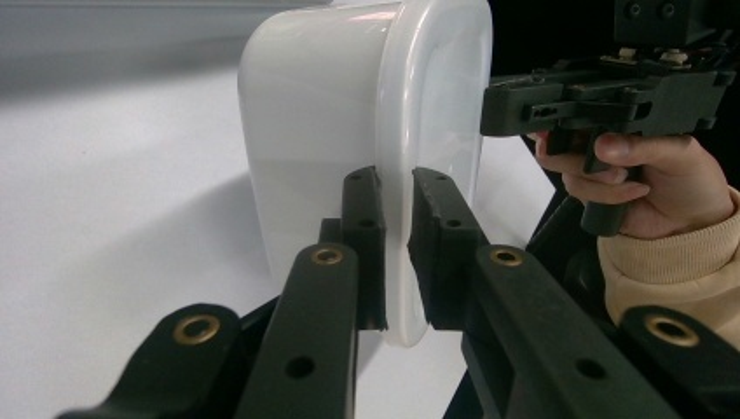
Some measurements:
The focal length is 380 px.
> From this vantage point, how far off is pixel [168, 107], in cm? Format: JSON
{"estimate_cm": 19.6}
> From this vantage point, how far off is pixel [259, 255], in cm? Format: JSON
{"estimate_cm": 19.7}
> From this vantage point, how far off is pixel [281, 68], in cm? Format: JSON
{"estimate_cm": 13.1}
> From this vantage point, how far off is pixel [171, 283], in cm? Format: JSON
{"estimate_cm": 16.5}
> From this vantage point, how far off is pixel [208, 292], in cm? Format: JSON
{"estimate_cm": 17.3}
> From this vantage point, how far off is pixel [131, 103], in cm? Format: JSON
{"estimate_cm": 18.4}
